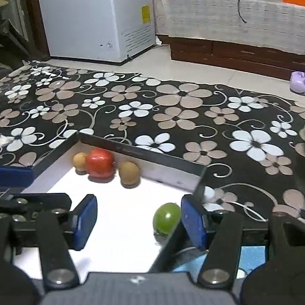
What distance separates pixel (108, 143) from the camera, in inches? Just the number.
12.1
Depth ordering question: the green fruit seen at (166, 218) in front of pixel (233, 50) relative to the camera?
Yes
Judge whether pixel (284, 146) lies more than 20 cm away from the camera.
Yes
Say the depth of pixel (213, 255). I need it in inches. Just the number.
2.7
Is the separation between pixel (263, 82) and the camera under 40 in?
No
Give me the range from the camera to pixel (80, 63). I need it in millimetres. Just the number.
1958
